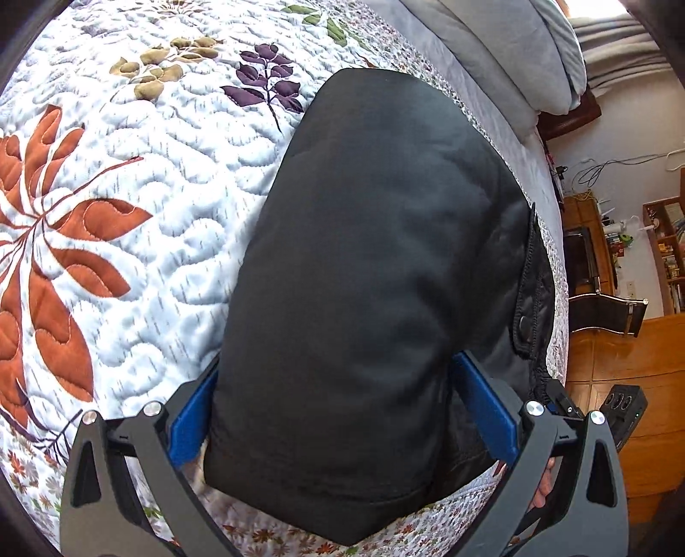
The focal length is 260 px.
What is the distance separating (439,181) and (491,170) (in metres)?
0.06

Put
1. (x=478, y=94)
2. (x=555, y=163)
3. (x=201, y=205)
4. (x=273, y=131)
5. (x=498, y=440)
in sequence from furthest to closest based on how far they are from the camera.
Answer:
(x=555, y=163) > (x=478, y=94) > (x=273, y=131) > (x=201, y=205) > (x=498, y=440)

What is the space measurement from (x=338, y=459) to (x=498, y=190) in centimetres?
16.4

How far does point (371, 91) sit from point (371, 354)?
14.8 cm

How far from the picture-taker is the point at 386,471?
0.08 m

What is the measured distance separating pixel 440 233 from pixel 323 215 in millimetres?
49

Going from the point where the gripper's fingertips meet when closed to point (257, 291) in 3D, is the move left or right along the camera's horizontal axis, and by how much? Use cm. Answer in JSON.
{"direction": "left", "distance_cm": 3.2}

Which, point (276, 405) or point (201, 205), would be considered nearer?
point (276, 405)

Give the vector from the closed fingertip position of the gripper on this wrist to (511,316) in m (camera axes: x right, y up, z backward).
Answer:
(0.110, 0.012, -0.016)

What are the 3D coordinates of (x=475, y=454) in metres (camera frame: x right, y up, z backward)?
(0.070, -0.092, -0.104)

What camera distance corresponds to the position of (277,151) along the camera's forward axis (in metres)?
0.14

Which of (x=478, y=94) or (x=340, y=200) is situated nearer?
(x=340, y=200)

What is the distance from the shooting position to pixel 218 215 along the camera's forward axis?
0.12 m

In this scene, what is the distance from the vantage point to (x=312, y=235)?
96 mm

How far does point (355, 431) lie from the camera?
81mm

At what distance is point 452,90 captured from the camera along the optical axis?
1.280 feet

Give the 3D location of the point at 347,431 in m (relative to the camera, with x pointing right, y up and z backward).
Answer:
(0.001, -0.052, -0.080)

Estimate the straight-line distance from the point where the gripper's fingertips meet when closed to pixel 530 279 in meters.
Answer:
0.14

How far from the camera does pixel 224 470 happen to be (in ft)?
0.26

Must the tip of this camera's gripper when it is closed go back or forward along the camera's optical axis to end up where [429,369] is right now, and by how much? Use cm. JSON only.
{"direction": "back", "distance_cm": 3.5}

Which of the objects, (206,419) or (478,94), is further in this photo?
(478,94)

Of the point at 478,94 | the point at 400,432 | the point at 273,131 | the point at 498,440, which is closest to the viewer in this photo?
the point at 498,440

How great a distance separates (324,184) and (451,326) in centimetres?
8.0

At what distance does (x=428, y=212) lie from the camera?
10.3 centimetres

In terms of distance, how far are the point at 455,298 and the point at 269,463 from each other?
0.329 ft

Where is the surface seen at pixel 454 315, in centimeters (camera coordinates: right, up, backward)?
(4.8, -1.5, -10.6)

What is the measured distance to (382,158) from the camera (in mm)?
106
